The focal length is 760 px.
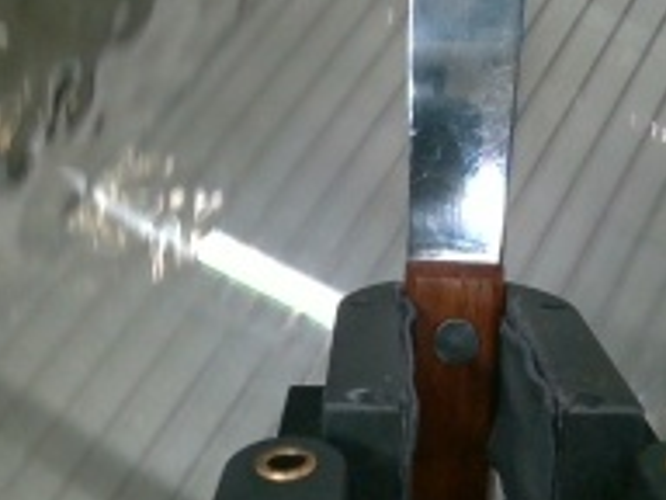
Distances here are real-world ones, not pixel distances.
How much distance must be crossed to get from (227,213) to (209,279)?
1.7 cm

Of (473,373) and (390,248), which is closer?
(473,373)

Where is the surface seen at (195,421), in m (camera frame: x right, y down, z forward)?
(-0.030, 0.038, 0.165)

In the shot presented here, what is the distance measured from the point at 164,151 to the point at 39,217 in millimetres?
34

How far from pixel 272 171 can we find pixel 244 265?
0.084 feet

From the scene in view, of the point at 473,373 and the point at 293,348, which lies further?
the point at 293,348

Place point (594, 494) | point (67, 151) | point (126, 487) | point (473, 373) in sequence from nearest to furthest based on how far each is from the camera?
point (594, 494) → point (473, 373) → point (126, 487) → point (67, 151)

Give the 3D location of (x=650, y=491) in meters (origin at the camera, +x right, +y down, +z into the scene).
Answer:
(0.027, 0.021, 0.062)

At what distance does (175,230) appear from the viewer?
0.183 meters

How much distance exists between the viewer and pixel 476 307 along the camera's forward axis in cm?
8.8

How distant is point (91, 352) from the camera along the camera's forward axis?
17.2 cm

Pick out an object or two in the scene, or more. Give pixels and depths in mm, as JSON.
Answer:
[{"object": "knife", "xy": [470, 81], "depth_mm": 84}]

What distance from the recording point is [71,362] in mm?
171

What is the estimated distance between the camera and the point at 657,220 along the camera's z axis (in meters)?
0.182

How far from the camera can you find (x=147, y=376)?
6.66 inches

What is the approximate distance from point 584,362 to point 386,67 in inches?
5.48

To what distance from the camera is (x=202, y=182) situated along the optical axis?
0.188m

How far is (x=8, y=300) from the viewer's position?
17.7 centimetres
